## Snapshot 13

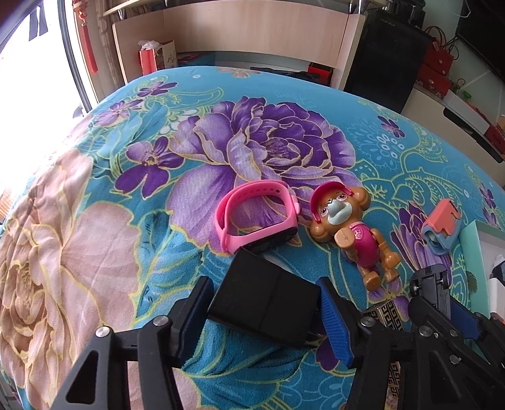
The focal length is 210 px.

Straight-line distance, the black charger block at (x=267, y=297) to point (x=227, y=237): 4.7 centimetres.
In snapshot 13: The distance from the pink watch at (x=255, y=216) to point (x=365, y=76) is 118.1 centimetres.
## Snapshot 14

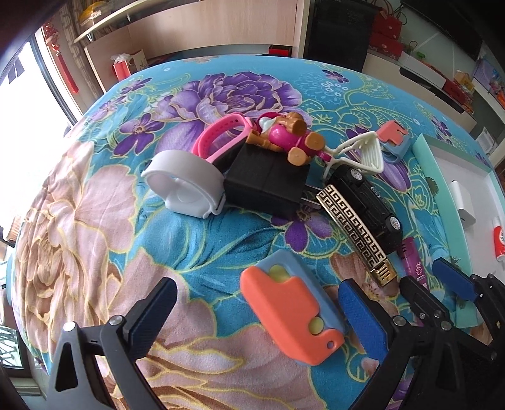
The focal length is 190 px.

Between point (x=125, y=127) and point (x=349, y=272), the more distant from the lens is point (x=125, y=127).
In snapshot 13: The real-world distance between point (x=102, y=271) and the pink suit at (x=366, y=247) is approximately 18.1 centimetres.
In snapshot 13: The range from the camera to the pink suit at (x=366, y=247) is 10.7 centimetres.
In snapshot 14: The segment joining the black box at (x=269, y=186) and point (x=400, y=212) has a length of 12.9 centimetres.
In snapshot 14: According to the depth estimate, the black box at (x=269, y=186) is 12.0 centimetres from the camera.
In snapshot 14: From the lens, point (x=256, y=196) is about 12.3 centimetres away.
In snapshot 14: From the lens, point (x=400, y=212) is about 14.4 centimetres away.
